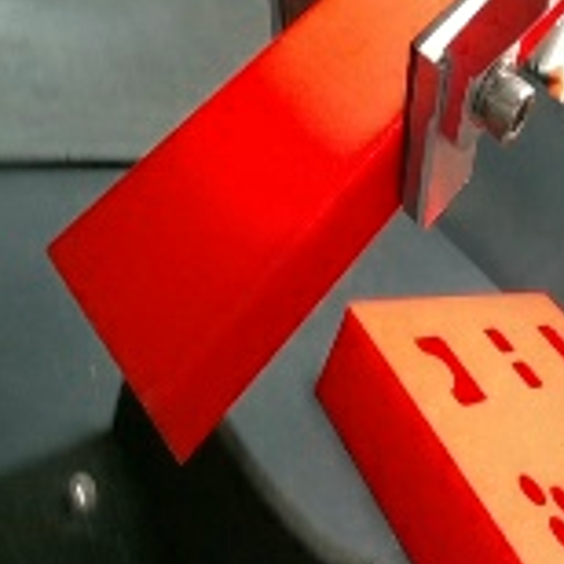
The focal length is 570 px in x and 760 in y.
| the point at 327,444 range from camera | 31.8 cm |
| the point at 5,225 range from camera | 33.0 cm |
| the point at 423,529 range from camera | 28.0 cm |
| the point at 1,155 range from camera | 35.6 cm |
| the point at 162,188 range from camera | 12.0 cm |
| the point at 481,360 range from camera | 33.7 cm |
